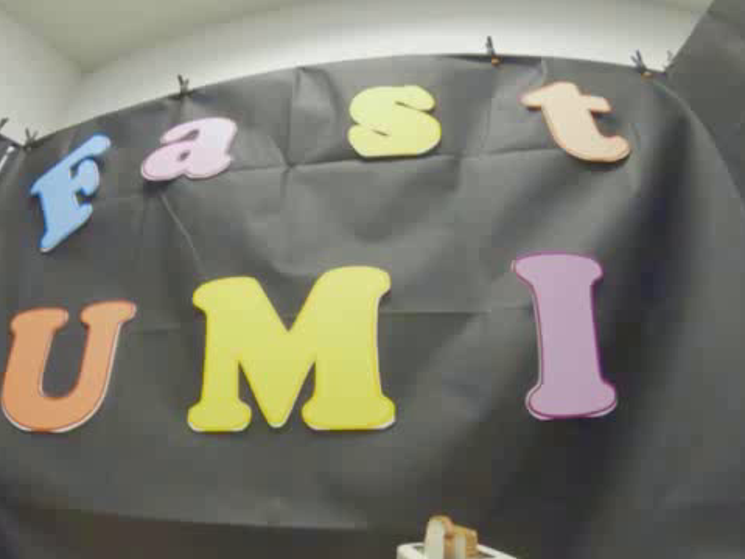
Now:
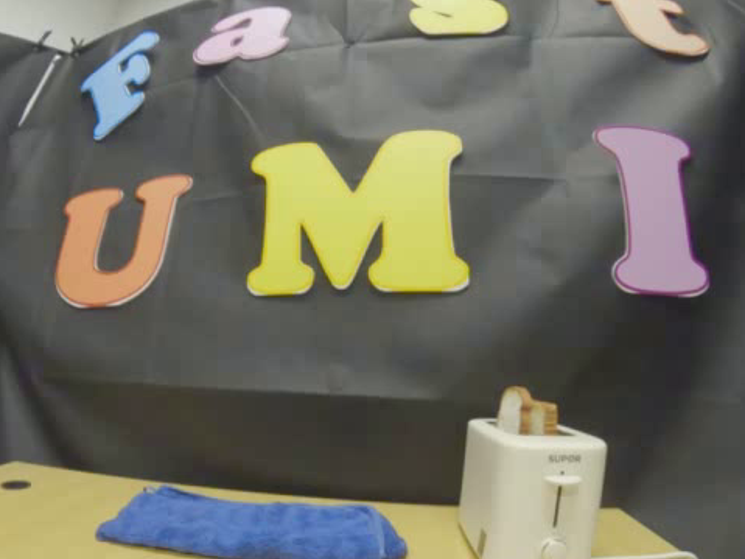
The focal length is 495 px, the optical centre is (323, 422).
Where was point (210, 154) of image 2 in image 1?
[154, 281]
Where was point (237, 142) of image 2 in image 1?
[179, 270]
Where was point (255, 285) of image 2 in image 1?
[195, 421]
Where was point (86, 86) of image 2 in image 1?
[36, 189]
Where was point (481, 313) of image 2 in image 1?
[406, 445]
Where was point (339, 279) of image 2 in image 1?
[275, 418]
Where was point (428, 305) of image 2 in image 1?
[357, 441]
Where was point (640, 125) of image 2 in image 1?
[556, 249]
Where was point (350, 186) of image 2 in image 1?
[285, 324]
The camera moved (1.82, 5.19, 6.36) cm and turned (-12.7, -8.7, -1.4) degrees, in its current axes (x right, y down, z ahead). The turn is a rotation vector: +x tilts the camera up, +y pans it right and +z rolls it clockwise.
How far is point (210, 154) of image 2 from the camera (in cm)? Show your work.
Match in image 1: (154, 281)
Lens distortion: too large to triangulate
Estimated depth ≈ 78.4 cm
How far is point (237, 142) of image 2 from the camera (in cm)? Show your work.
Match in image 1: (179, 270)
Lens distortion: too large to triangulate
Estimated depth ≈ 76.5 cm
